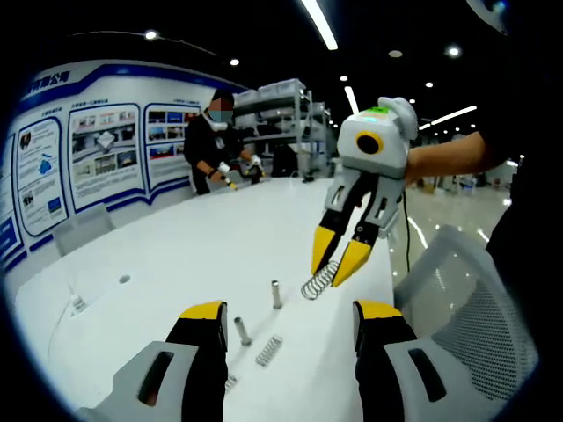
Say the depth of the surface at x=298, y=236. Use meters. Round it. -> Around 0.57 meters.
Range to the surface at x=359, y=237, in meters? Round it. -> Estimated at 0.17 meters.
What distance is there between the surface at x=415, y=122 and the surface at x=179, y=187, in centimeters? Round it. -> 263 centimeters
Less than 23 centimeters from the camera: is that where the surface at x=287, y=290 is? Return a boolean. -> false
